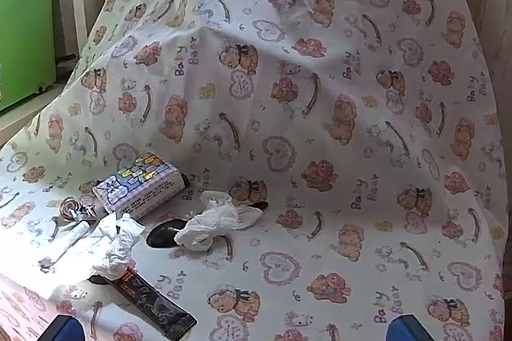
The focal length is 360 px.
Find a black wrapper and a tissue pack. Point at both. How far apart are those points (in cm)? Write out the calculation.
Black wrapper: at (152, 299), depth ≈ 24.9 cm
Tissue pack: at (139, 186), depth ≈ 31.8 cm
Offset in the image plane ≈ 9.0 cm
Depth offset = 31.8 − 24.9 = 6.9 cm
Distance = √(offset in the image plane² + depth offset²) = √(9.0² + 6.9²) = 11.3 cm
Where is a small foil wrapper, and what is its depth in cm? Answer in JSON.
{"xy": [73, 208], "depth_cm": 32.8}
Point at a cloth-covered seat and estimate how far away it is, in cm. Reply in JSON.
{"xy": [297, 228], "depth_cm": 32.6}
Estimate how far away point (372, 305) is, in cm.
25.3
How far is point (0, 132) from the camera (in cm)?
48.2
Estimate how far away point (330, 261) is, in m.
0.291
